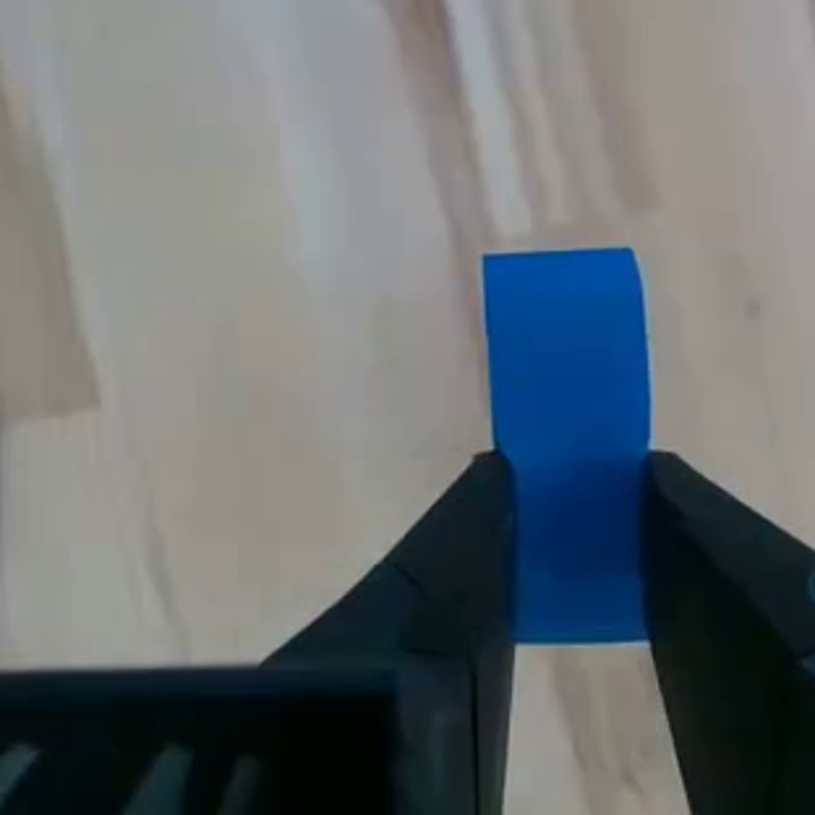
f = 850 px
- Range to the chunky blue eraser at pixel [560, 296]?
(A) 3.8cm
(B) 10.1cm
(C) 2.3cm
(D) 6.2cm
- B
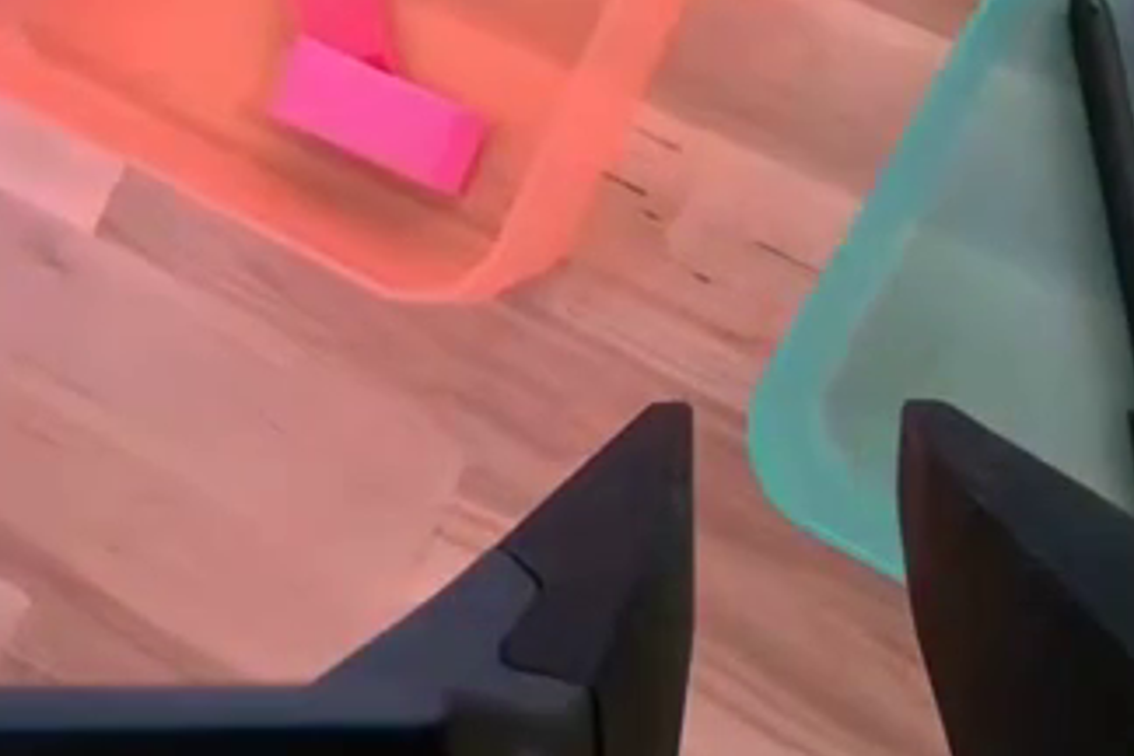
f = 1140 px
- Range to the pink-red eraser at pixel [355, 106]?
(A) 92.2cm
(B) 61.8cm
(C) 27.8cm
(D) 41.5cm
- C
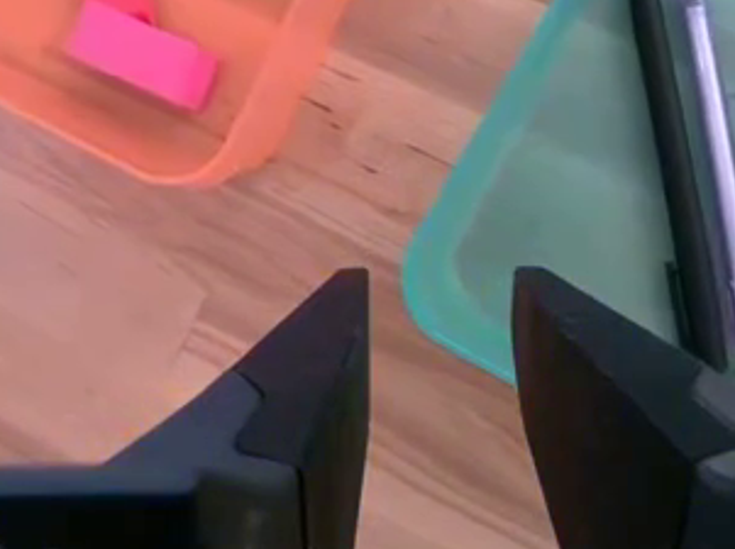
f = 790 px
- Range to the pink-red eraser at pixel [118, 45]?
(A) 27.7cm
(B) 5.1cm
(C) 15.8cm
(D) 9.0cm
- A
